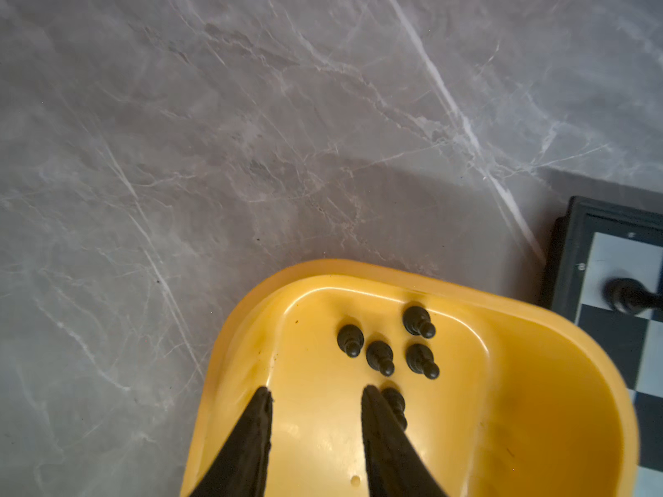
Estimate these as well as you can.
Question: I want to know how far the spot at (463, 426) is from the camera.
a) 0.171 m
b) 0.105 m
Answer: a

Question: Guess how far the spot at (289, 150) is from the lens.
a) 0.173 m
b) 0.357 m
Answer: a

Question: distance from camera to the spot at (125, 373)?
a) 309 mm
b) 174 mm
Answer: b

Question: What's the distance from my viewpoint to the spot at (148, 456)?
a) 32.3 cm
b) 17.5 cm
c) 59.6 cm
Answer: b

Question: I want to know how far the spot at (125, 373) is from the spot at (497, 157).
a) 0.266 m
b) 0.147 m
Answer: a

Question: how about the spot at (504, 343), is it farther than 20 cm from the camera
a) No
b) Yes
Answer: a

